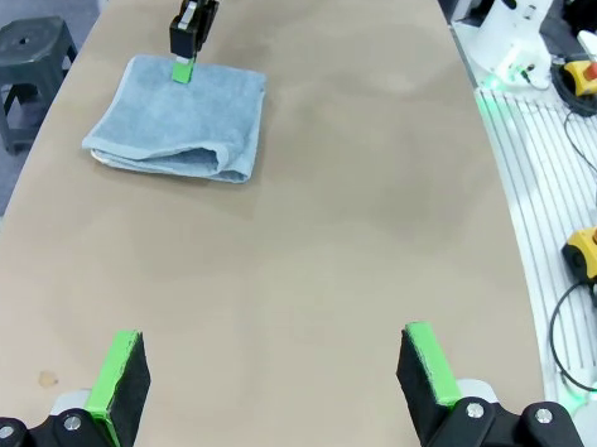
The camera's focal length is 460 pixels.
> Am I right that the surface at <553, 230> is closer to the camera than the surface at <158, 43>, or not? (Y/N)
N
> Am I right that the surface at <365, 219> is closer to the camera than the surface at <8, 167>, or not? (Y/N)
Y
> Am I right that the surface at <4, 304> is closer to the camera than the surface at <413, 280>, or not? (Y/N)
Y
